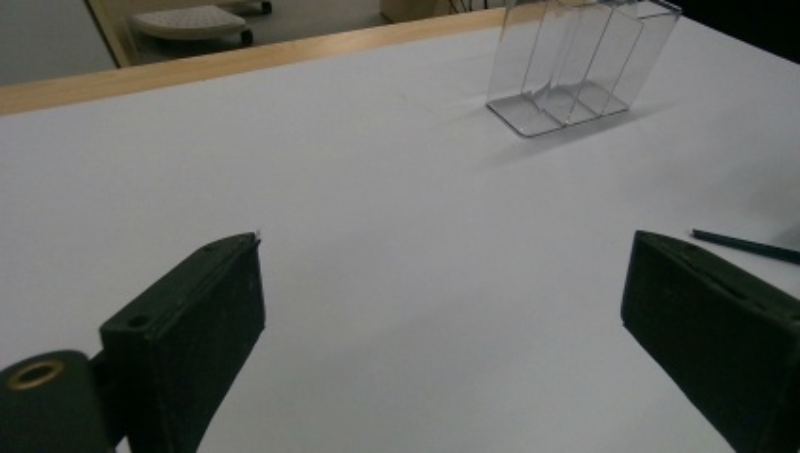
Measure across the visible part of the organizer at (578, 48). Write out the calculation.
Actual span ~ 12.9 cm
Edge pixels: (493, 67), (650, 67)
Span in pixels = 650 - 493 = 157 px
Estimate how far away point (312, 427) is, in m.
0.169
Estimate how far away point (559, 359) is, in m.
0.196
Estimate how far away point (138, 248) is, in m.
0.229
